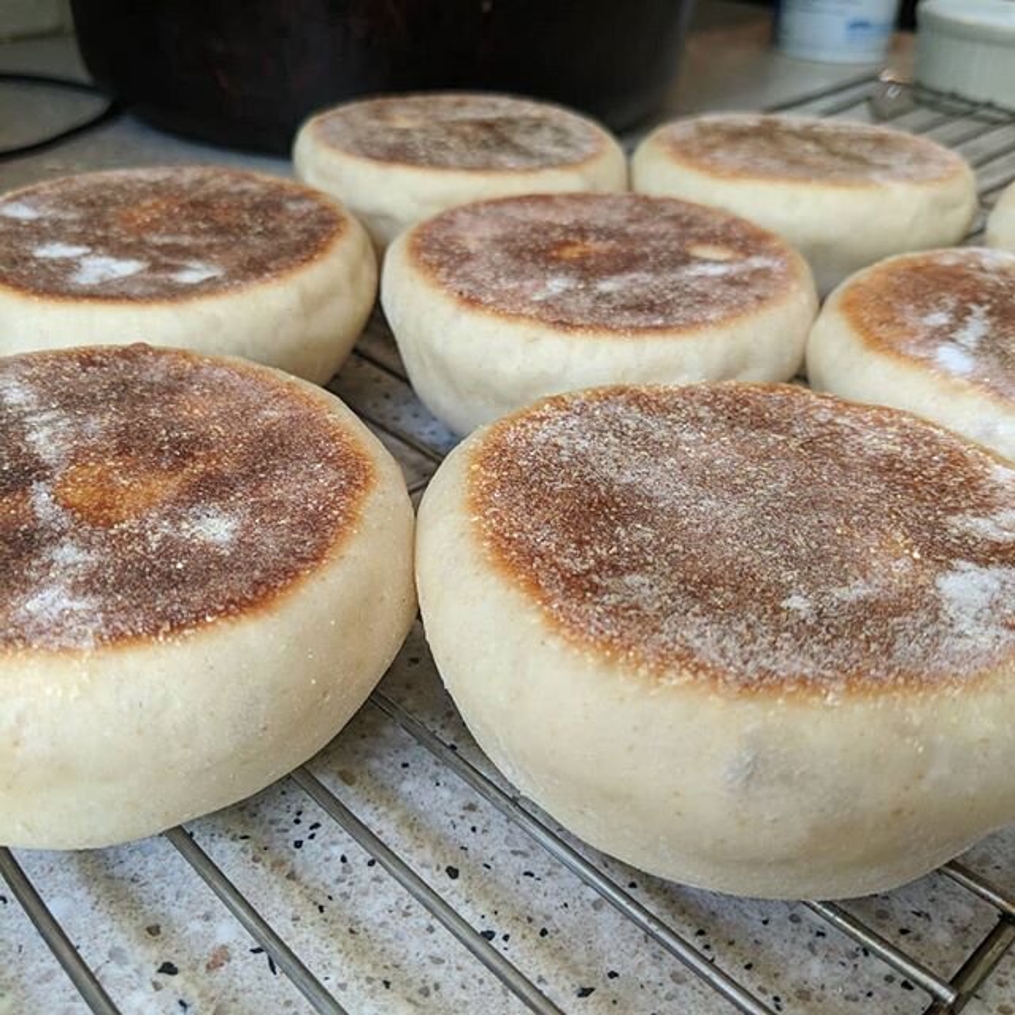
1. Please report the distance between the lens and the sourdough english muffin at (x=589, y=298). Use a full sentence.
From the look of it, the sourdough english muffin at (x=589, y=298) is 14.5 inches from the camera.
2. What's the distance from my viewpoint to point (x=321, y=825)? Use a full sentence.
In camera coordinates, point (x=321, y=825) has a depth of 12.0 inches.
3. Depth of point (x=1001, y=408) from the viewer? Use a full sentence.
Measured from the camera, point (x=1001, y=408) is 13.4 inches away.
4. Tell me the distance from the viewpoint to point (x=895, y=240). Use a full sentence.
The z-distance from the camera to point (x=895, y=240) is 16.8 inches.
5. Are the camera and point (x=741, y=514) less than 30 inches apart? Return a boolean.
true
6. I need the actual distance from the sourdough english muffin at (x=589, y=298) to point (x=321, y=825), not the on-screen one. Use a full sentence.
From the sourdough english muffin at (x=589, y=298) to point (x=321, y=825) it is 5.0 inches.
